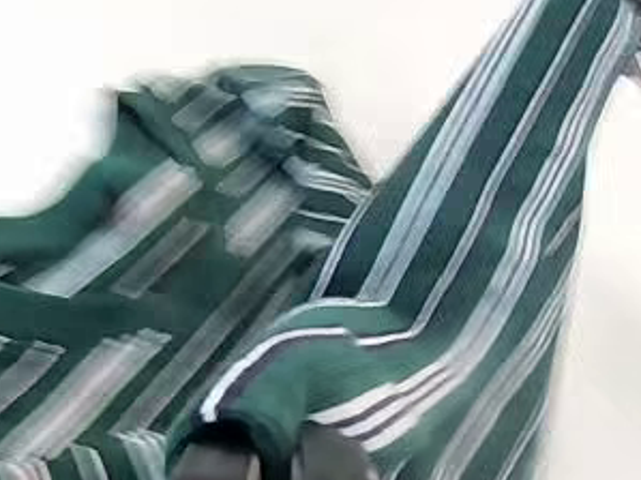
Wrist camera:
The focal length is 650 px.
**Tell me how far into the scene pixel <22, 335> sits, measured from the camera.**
18.8 cm

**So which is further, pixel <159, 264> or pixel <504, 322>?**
pixel <159, 264>

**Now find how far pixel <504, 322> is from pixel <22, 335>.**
13.8 cm

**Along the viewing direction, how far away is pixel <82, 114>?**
29.3 cm

